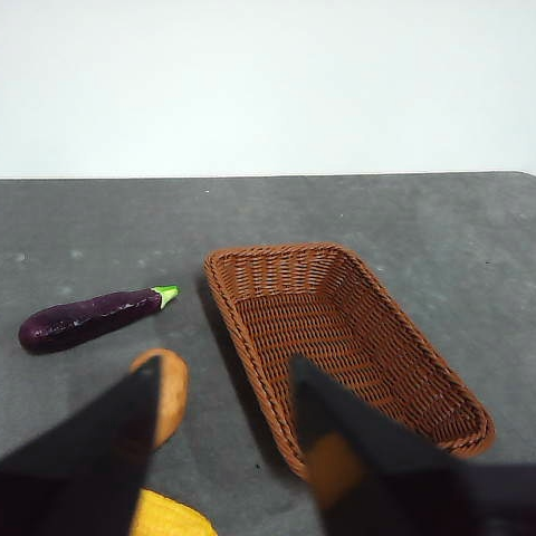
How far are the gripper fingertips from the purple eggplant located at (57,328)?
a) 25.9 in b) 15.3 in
b
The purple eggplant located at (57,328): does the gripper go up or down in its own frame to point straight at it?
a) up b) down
b
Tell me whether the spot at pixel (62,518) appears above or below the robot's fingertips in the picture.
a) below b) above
a
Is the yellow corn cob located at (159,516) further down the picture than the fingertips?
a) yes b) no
a
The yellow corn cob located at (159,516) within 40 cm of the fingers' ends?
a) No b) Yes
b
